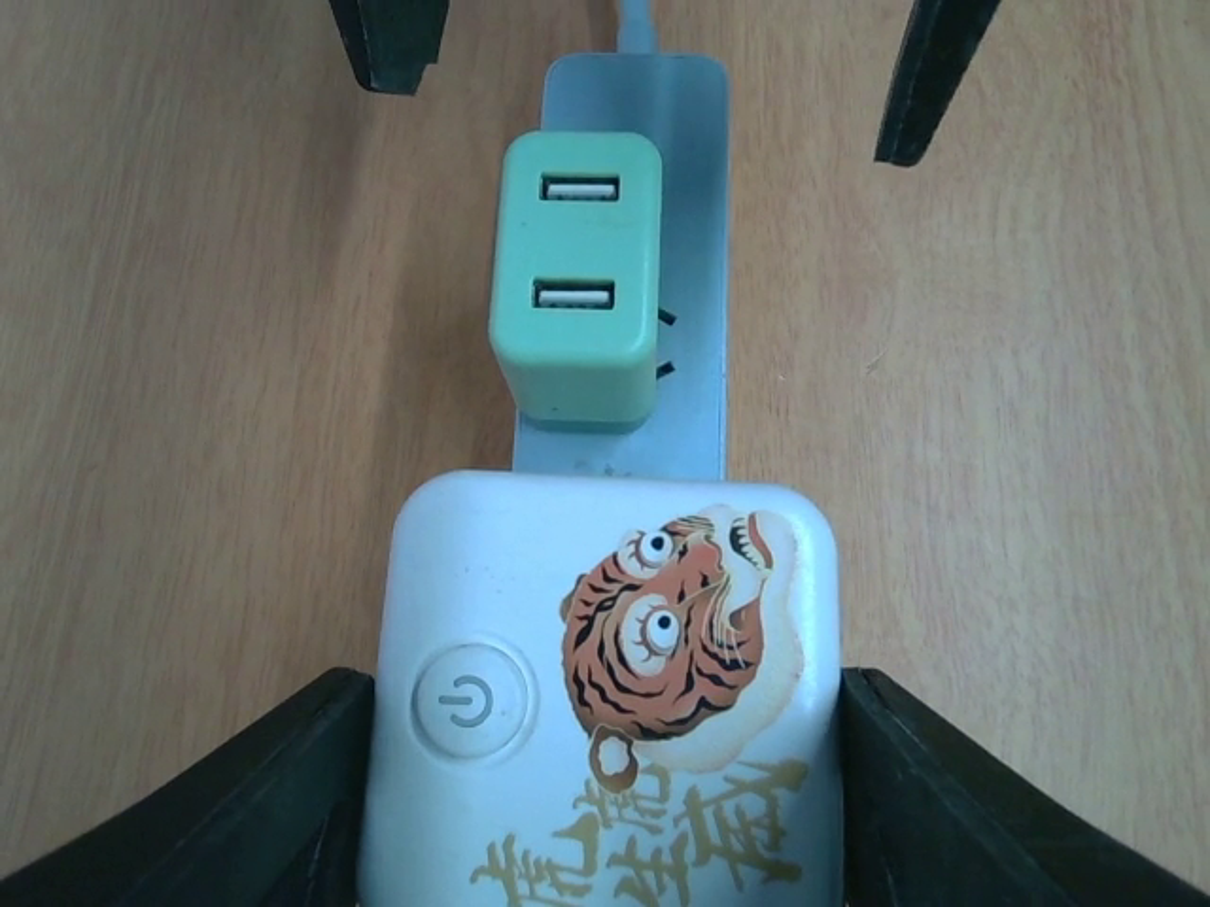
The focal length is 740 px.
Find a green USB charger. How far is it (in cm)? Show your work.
Location: (573, 329)
Endpoints: (495, 279), (659, 283)
Size in the image = sqrt((659 - 495)^2 + (283 - 279)^2) = 164 px
Actual size: about 2.5 cm
Distance from the camera = focal length * actual size / size in the image = 740 * 2.5 / 164 = 11.3 cm
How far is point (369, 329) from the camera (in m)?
0.191
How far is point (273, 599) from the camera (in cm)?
17.5
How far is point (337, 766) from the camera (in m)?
0.086
